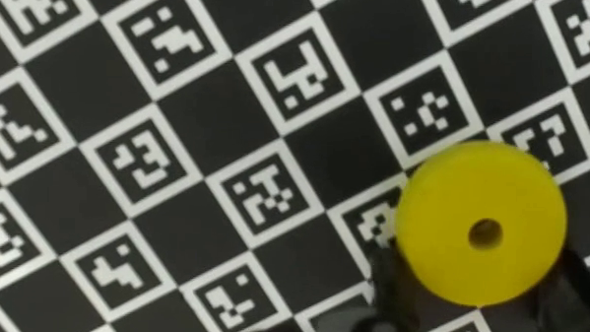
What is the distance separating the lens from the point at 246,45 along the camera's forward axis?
0.153m

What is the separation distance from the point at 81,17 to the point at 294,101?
0.047 meters

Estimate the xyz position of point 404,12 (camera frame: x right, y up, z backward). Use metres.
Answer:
(0.023, 0.032, -0.149)

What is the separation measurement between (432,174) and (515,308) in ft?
0.155

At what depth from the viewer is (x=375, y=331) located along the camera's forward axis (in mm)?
124

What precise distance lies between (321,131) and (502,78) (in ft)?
0.133

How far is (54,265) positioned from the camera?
17.2 centimetres

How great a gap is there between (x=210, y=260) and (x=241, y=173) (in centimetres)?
2.3

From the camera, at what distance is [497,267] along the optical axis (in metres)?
0.149

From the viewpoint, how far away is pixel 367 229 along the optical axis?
0.541 ft

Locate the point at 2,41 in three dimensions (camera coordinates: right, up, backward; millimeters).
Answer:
(-60, 25, -155)

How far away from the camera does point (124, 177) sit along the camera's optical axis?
16.4 centimetres

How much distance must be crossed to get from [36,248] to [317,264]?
0.212 feet

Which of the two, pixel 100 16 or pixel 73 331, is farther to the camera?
pixel 73 331

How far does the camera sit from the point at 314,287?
0.559ft

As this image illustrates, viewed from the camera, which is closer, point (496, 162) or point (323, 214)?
point (496, 162)

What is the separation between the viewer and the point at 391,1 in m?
0.149

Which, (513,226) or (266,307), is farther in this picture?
(266,307)

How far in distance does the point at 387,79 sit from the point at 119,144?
0.060m

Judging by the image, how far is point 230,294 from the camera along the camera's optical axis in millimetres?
172

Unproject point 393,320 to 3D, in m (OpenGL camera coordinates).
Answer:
(0.018, -0.028, -0.127)
